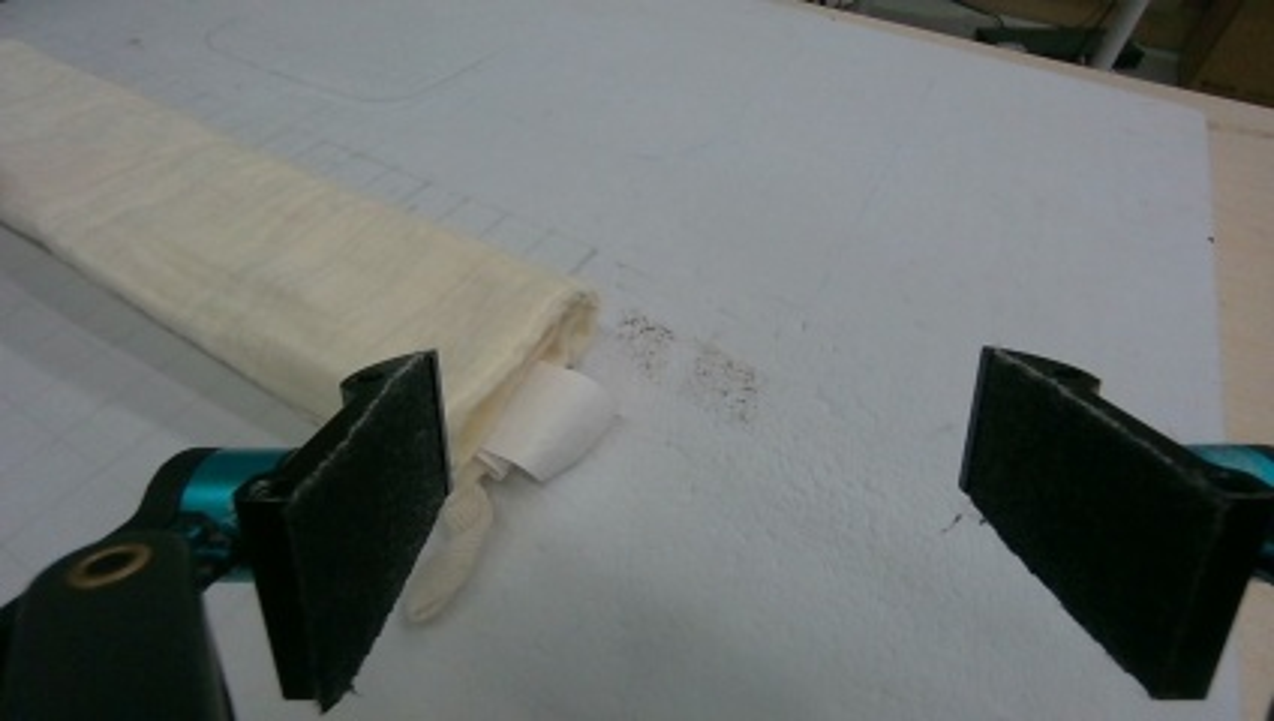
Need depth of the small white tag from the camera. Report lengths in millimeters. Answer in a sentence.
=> From the lens, the small white tag is about 166 mm away.
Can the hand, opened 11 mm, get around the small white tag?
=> No.
